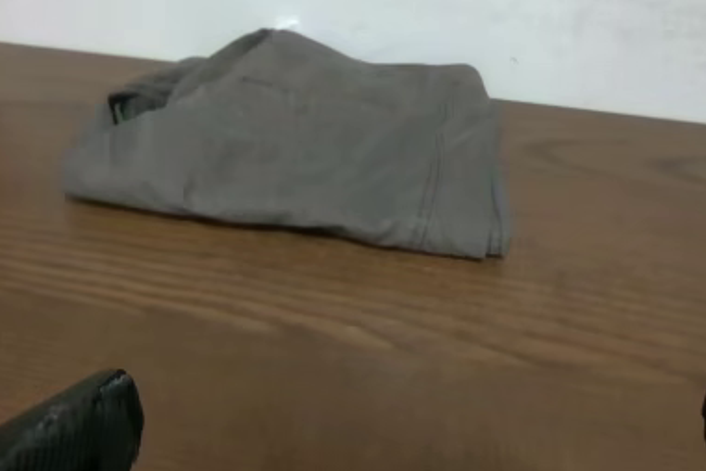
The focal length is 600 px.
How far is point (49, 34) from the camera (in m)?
0.616
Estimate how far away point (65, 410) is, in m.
0.077
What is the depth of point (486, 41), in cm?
57.3
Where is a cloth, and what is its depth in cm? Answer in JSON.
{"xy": [286, 136], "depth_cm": 44.9}
